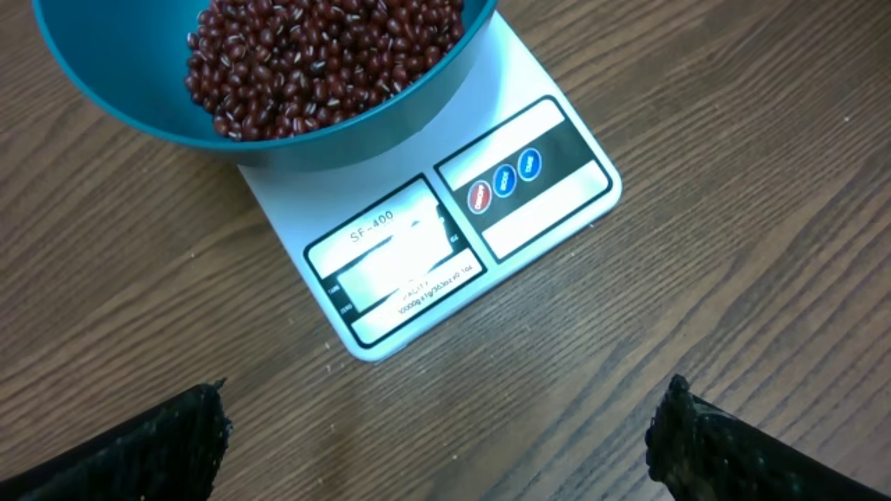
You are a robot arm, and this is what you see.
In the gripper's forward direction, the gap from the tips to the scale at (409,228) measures 4.9 in.
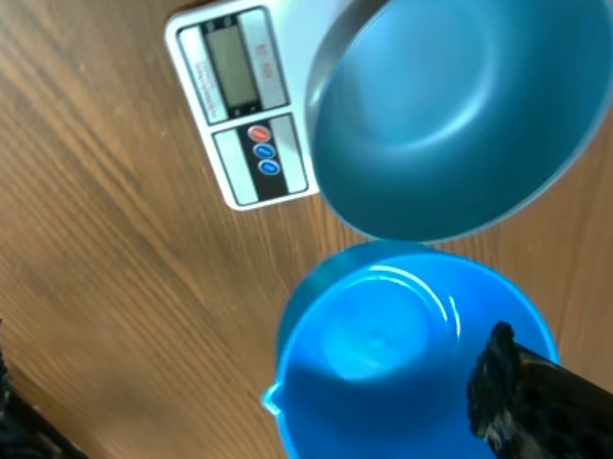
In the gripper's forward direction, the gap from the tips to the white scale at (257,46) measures 9.2 in.
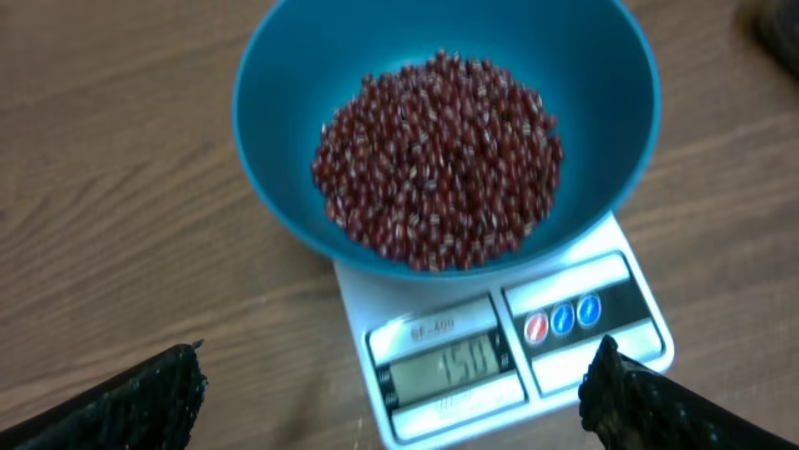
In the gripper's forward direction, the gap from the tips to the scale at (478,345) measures 3.4 in.
